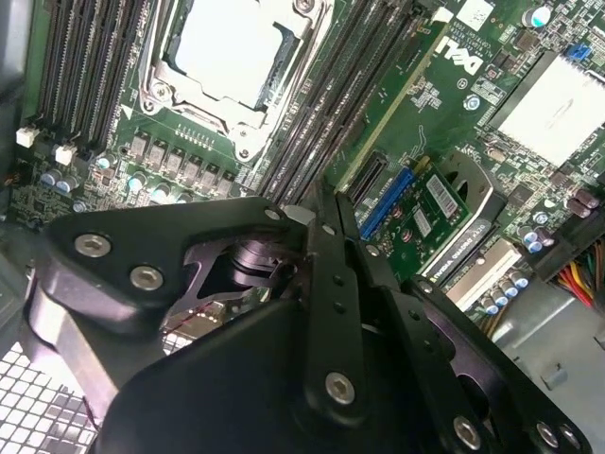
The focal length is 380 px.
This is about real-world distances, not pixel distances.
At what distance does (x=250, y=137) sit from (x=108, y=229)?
0.135 metres

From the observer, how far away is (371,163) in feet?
0.682

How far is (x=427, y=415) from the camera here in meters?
0.068

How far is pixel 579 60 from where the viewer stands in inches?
7.09

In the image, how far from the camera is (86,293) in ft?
0.220

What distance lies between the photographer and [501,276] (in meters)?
0.252

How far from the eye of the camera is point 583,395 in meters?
0.197

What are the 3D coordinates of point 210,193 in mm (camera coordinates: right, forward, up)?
(-55, 225, 18)

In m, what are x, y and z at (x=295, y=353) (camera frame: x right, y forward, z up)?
(-0.001, 0.074, -0.026)

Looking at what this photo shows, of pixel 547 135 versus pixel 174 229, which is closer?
pixel 174 229

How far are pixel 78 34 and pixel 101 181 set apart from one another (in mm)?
81

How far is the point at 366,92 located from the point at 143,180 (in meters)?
0.135

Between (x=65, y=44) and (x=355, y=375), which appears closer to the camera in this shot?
(x=355, y=375)

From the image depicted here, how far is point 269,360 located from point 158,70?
166 millimetres

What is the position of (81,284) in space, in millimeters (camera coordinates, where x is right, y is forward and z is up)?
(-39, 67, -11)

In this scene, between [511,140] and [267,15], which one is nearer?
[267,15]

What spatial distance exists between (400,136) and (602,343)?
0.155m

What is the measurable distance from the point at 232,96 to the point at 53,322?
14.5cm

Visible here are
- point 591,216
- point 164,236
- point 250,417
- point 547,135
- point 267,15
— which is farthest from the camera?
point 591,216

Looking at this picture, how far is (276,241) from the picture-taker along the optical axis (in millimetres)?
121

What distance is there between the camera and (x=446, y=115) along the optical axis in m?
0.197

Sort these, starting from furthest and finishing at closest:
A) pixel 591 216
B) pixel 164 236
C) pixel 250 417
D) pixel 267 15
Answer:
pixel 591 216
pixel 267 15
pixel 164 236
pixel 250 417

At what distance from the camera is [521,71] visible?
0.607 feet
